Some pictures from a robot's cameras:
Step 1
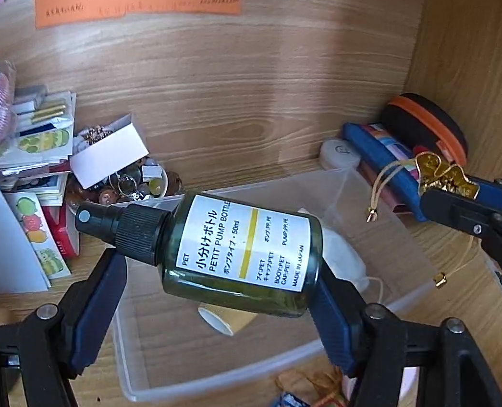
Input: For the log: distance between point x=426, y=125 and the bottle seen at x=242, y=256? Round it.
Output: ~38 cm
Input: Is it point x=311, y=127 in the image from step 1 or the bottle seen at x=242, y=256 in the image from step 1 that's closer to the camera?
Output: the bottle seen at x=242, y=256 in the image from step 1
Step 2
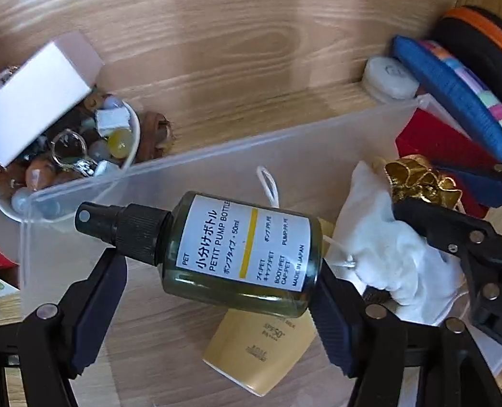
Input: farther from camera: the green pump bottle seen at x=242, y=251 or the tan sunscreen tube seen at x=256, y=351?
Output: the tan sunscreen tube
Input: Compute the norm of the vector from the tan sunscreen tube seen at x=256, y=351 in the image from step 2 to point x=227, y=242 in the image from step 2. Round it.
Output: ~7 cm
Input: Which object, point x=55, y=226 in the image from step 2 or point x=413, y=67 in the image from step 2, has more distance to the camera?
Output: point x=413, y=67 in the image from step 2
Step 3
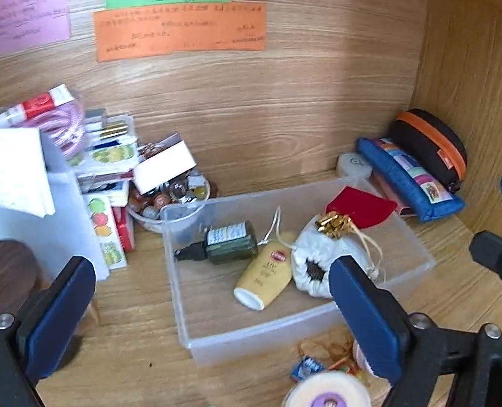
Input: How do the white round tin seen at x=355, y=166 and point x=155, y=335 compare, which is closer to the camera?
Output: point x=155, y=335
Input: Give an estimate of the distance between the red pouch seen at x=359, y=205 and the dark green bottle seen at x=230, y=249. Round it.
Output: ~16 cm
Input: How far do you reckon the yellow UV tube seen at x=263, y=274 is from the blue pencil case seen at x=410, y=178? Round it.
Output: ~27 cm
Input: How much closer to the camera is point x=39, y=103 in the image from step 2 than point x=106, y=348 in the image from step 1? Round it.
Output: 10 cm
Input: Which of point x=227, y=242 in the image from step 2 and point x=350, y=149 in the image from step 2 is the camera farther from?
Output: point x=350, y=149 in the image from step 2
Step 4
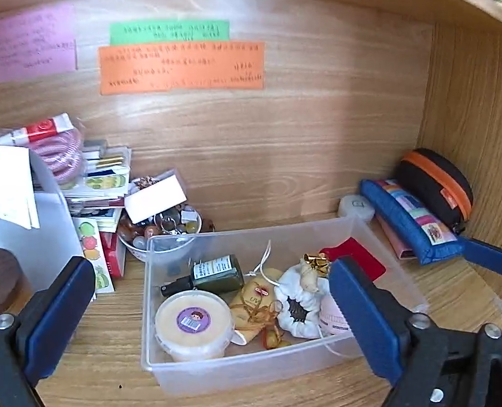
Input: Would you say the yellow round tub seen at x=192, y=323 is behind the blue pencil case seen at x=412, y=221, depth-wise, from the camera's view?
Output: no
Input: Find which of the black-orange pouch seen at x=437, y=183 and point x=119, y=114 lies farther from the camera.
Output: the black-orange pouch seen at x=437, y=183
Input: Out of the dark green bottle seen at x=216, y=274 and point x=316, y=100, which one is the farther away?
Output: point x=316, y=100
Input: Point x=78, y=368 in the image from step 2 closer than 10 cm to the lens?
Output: yes
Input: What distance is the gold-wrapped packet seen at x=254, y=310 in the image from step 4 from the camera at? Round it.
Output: ~29 cm
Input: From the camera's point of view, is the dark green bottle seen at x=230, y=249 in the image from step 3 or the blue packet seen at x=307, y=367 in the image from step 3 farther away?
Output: the dark green bottle
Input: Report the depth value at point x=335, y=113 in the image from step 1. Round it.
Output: ~42 cm
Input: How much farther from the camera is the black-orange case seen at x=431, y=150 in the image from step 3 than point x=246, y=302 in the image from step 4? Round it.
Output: 10 cm
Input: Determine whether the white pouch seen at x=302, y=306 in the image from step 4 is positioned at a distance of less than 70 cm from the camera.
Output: yes
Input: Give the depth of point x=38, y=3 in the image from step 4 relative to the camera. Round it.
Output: ~22 cm
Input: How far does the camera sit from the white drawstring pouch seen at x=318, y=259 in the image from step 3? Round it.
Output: ~29 cm
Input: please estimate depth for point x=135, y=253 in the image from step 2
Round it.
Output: ~10 cm
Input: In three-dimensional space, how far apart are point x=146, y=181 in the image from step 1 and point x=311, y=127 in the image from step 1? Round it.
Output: ~25 cm
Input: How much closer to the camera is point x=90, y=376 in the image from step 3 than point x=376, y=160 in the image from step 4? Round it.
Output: 27 cm
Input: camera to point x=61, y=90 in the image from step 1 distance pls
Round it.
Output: ~24 cm
